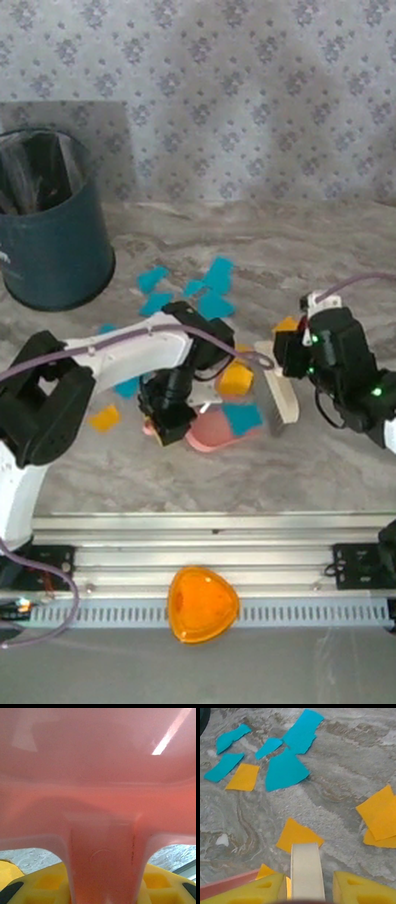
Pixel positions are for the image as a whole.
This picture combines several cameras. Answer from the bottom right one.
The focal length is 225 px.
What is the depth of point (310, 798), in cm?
31.0
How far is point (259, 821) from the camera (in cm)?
31.4
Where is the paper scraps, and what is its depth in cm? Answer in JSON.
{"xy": [286, 770], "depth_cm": 34.2}
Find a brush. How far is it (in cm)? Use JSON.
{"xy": [306, 869], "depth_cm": 16.0}
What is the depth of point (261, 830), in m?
0.306
